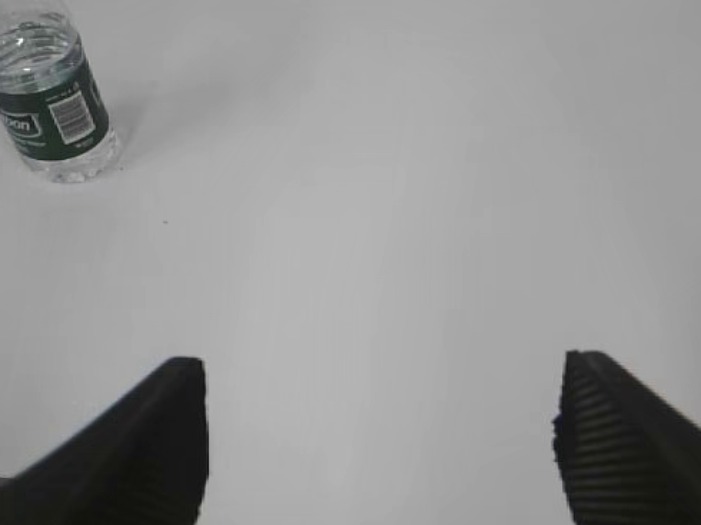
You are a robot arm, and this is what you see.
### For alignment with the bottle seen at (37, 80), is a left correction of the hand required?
Yes

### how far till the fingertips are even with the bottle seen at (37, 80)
11.3 in in the pointing direction.

